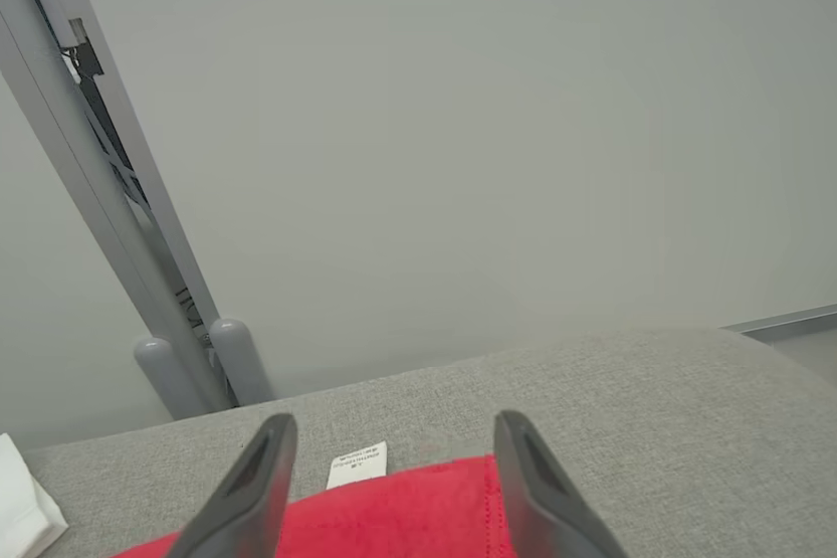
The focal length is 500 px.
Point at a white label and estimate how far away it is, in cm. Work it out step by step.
Location: (363, 465)
Edge pixels: (330, 471), (386, 458)
Size in pixels = √((386 - 330)² + (471 - 458)²) = 57 px
Real size ≈ 2.6 cm
Distance = focal length × real size / size in pixels = 500 × 2.6 / 57 = 22.8 cm
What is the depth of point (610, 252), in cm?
52.3
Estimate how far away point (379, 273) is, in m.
0.492
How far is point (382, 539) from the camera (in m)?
0.190
